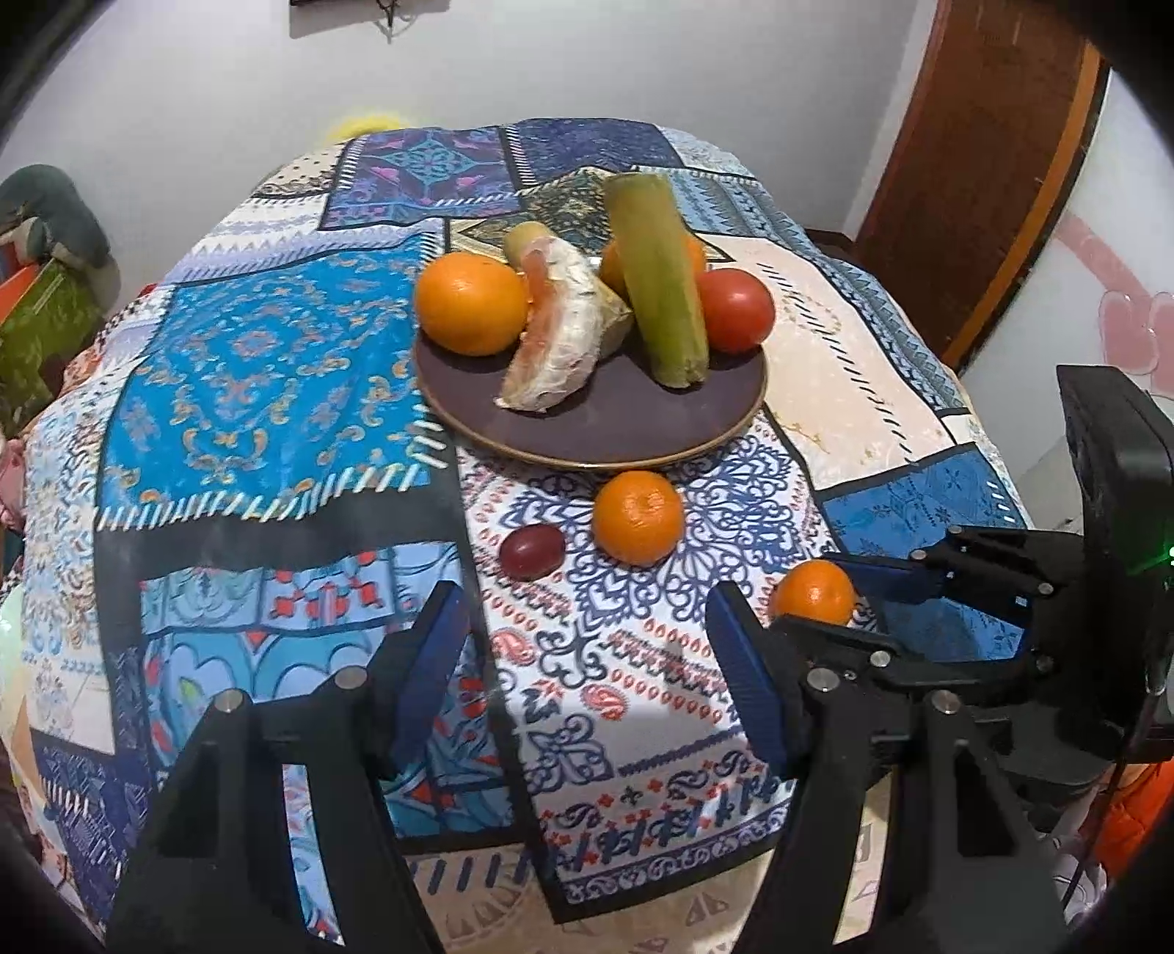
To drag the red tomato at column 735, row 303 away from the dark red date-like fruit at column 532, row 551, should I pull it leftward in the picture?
no
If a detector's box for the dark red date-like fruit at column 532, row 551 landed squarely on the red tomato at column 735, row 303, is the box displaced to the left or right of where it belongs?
right
